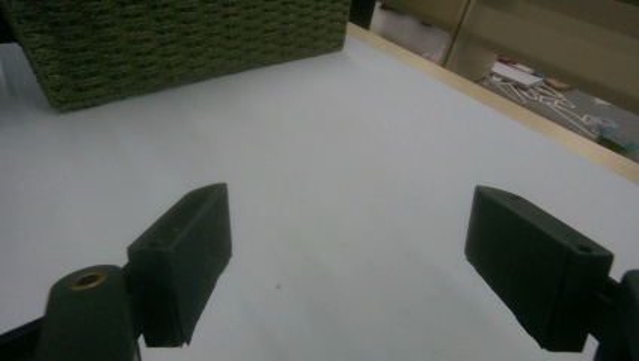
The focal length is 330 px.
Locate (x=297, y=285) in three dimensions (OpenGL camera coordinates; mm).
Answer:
(-14, -68, -211)

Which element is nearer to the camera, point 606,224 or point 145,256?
point 145,256

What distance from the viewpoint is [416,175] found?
30.4cm

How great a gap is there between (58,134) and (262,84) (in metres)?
0.21

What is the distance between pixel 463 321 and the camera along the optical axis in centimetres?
20.6

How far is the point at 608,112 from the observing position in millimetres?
1816

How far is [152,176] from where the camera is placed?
0.27 m

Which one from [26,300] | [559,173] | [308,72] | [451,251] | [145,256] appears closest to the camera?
[145,256]

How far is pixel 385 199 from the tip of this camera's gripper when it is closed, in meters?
0.17

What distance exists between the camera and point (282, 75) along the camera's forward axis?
0.41 m

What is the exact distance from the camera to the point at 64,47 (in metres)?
0.29

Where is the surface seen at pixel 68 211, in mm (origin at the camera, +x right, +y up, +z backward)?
(-179, -22, -232)

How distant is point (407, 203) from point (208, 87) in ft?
0.84

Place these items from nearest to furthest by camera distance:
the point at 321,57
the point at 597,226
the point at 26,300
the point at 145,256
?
1. the point at 145,256
2. the point at 26,300
3. the point at 597,226
4. the point at 321,57

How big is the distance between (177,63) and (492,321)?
1.215 feet

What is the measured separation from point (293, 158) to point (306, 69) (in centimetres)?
18.3

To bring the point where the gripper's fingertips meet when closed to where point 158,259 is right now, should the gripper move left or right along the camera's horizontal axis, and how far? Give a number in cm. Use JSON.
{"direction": "left", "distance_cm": 3.9}

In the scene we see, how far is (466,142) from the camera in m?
0.35

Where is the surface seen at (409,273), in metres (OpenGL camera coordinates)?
(0.062, -0.064, -0.227)

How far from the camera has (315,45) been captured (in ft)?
1.50

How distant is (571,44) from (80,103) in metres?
1.61

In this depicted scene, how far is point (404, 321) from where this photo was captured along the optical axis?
202 mm

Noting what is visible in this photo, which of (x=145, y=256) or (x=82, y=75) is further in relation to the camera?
(x=82, y=75)

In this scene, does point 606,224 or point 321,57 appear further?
point 321,57

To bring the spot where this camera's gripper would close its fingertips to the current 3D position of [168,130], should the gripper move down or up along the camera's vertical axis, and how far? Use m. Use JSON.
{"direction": "up", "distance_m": 0.055}

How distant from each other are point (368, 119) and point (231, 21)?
18.8 cm

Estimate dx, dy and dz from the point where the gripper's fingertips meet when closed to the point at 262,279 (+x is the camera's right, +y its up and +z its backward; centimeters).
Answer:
(-4.5, -5.7, -9.9)
